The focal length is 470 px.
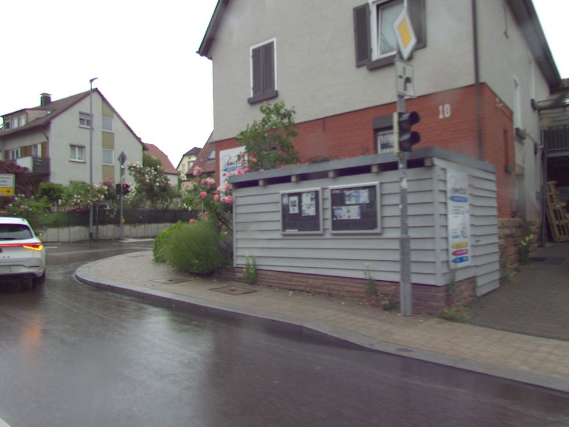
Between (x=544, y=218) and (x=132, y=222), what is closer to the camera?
(x=544, y=218)

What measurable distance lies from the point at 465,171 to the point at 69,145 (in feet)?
113

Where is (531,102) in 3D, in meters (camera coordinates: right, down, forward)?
(7.73, -3.39, 14.37)

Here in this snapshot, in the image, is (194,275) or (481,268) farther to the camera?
(194,275)

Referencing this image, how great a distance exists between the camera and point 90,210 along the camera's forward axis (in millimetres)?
24270

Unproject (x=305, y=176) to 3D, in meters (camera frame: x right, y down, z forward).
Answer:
(0.39, -0.67, 8.64)

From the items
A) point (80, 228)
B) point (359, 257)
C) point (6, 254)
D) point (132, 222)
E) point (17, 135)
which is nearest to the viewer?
point (359, 257)

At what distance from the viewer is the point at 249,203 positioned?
30.7 feet

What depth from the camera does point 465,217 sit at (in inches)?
291

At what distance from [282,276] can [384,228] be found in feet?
7.65

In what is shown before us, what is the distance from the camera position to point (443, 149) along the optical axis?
684cm

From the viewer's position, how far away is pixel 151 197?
1100 inches

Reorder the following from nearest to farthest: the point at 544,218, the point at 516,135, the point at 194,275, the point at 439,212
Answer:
the point at 439,212 < the point at 194,275 < the point at 516,135 < the point at 544,218

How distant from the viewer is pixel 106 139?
38.5 meters

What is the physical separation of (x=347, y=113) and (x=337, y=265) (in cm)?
493

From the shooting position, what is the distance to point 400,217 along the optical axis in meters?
7.05

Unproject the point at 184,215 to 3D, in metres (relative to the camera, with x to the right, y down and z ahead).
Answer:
(-6.39, 0.13, 30.01)

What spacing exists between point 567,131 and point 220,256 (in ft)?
41.9

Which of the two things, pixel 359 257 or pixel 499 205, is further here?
pixel 499 205

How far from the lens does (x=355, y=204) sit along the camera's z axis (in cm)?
771

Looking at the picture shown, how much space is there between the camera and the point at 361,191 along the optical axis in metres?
7.52

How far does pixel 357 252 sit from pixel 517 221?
17.9 feet

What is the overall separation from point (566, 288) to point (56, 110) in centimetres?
3830
